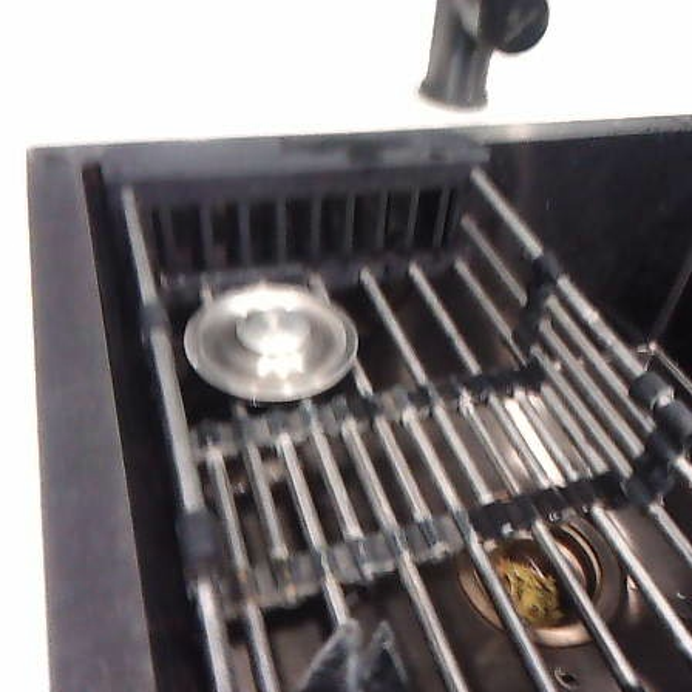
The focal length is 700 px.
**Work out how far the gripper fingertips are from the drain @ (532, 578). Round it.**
approximately 16 inches

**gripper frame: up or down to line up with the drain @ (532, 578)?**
down

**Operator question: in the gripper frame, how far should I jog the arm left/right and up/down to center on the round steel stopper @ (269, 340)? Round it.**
left: 3 inches, down: 3 inches

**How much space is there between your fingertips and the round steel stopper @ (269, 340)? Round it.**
approximately 11 inches

